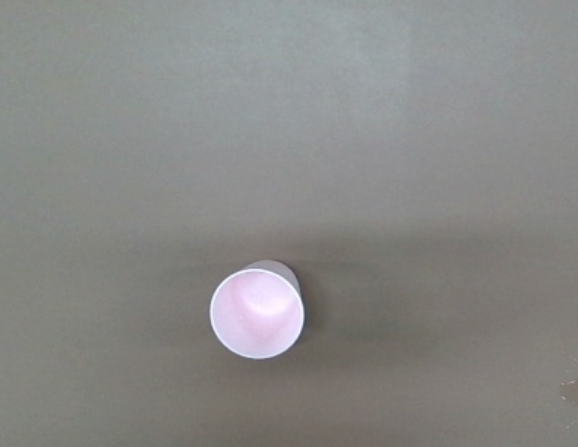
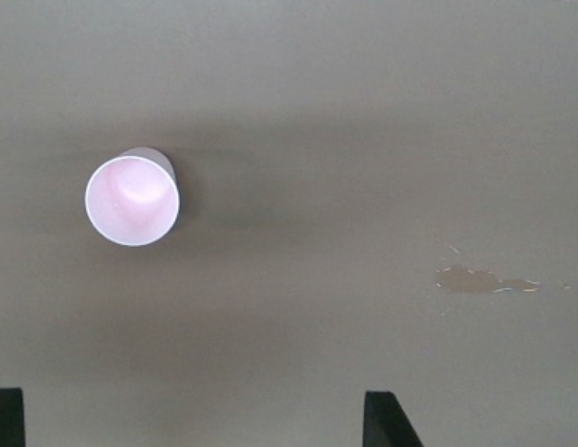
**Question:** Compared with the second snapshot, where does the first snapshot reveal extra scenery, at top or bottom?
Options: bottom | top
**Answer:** top

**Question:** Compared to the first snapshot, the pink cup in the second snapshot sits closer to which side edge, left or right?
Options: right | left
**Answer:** left

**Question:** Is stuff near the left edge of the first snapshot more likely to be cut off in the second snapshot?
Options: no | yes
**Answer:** yes

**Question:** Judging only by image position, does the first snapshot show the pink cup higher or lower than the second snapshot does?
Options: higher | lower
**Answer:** lower

